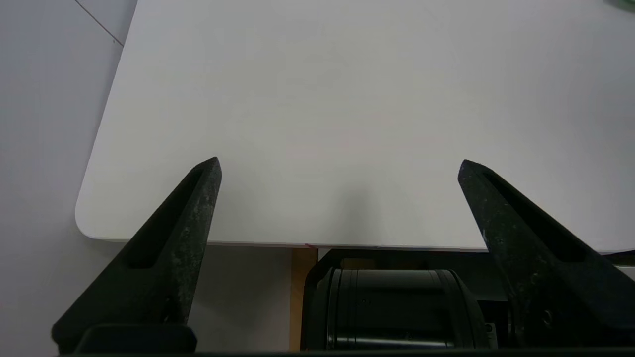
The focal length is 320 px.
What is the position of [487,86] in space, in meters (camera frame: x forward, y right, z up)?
(0.232, 0.125, 0.069)

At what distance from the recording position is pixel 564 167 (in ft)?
0.668

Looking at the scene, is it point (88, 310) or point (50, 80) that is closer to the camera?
point (88, 310)

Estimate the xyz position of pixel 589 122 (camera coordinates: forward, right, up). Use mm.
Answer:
(210, 181, 39)

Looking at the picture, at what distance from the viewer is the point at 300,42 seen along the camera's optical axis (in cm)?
27.7

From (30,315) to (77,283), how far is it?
0.122 feet

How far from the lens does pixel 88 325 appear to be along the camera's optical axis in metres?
0.061

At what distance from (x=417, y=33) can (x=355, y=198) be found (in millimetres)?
148

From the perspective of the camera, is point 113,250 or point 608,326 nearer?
point 608,326

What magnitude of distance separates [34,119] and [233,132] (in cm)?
14.2

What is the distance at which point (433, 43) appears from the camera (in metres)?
0.253

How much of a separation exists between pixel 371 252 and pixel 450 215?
0.184ft

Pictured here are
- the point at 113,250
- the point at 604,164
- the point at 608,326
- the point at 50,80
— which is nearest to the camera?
the point at 608,326

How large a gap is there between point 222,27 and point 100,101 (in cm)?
13.1

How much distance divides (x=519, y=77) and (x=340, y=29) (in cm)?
14.6

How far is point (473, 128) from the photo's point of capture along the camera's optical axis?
22.3 centimetres

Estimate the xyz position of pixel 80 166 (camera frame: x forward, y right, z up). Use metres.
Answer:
(0.268, -0.200, 0.012)

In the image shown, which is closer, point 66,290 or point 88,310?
point 88,310

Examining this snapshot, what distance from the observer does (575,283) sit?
0.070 metres

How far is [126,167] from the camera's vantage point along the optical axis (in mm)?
264

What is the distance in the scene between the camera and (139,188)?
25.5cm

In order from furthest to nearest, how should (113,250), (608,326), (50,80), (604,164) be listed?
(113,250) > (50,80) > (604,164) > (608,326)

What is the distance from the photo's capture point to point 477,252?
20.0cm
